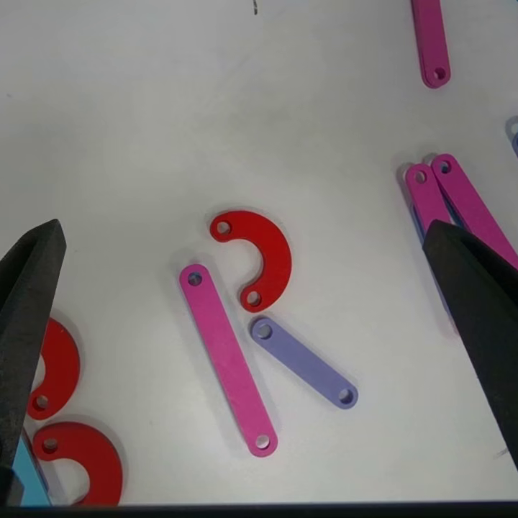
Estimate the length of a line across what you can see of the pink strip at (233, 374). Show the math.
Real size ≈ 13.1 cm
Opposite edges: (189, 266), (267, 455)
Apparent size = √((267 - 189)² + (455 - 266)²) = 204 px
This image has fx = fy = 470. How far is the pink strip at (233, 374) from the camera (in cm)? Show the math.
Depth = focal length × real size / apparent size = 470 × 13.1 / 204 = 30.2 cm
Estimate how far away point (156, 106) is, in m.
0.312
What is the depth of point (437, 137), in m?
0.335
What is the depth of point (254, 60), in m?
0.322
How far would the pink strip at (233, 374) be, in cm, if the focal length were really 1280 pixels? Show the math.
Depth = focal length × real size / apparent size = 1280 × 13.1 / 204 = 82.2 cm
